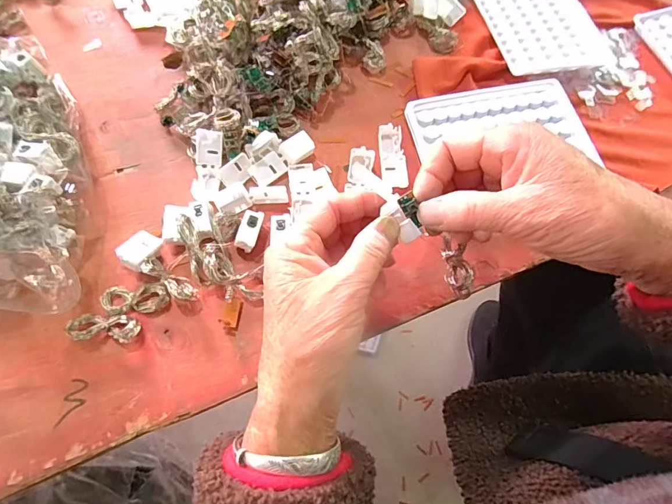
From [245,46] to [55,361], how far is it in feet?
0.91

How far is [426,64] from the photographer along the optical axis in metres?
0.37

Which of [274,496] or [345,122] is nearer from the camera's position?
[274,496]

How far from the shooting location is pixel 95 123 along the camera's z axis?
0.36 m

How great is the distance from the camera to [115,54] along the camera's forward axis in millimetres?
391

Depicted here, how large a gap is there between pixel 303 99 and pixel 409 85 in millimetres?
96

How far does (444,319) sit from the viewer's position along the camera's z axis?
0.84m

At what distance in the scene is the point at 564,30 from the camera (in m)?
0.39

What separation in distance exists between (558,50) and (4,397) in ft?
1.66

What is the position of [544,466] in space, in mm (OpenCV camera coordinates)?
(147, 151, 307)

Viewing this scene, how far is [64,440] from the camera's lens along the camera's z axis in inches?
10.30

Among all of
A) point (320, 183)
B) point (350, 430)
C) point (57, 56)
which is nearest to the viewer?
point (320, 183)

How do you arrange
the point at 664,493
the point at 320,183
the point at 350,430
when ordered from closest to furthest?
the point at 664,493, the point at 320,183, the point at 350,430

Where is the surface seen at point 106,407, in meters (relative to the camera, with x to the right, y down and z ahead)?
(-0.148, 0.100, 0.269)

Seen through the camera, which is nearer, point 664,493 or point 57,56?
point 664,493

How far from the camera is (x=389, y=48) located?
1.300 feet

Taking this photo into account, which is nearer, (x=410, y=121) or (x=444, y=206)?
(x=444, y=206)

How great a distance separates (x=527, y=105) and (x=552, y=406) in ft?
0.84

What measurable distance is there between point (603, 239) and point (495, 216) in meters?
0.05

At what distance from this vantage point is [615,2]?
1.390 ft

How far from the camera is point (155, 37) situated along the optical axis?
40.0 cm

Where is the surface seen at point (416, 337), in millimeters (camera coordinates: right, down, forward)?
(154, 165, 827)

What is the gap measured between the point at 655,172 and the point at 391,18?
0.26m
